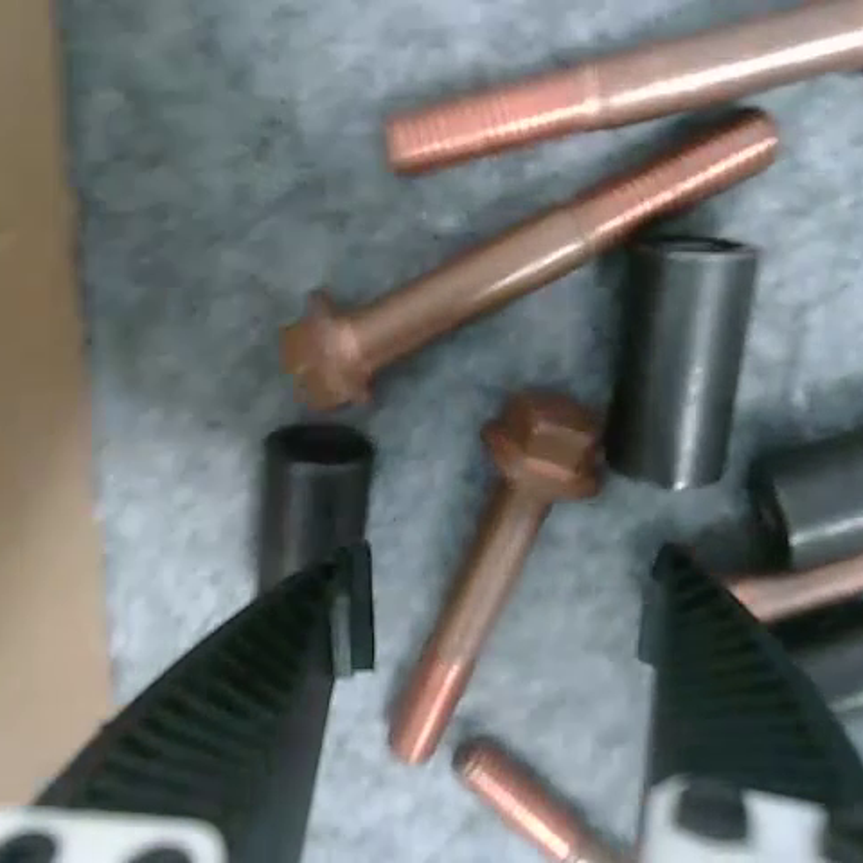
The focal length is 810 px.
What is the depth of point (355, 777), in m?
0.162
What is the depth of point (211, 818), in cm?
7.9
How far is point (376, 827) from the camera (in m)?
0.166
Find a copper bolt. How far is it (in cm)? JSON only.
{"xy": [337, 349], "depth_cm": 11.7}
